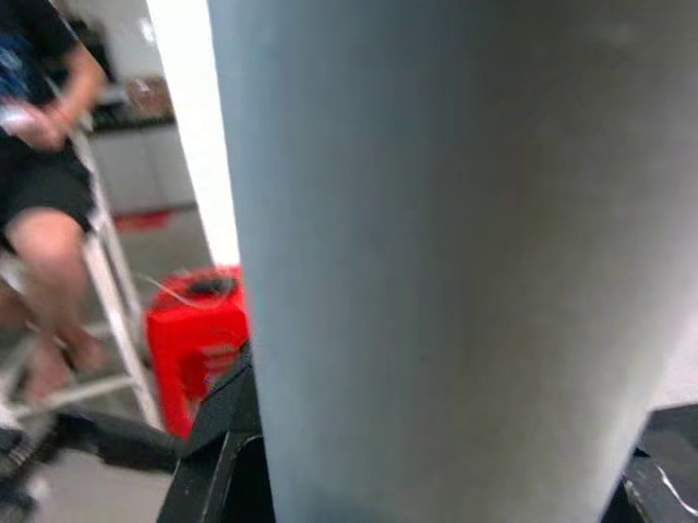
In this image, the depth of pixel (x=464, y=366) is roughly 0.045 metres.
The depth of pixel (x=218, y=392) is 0.073 metres.
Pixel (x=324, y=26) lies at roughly 0.035 metres from the camera.
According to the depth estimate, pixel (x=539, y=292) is 0.042 metres from the camera.
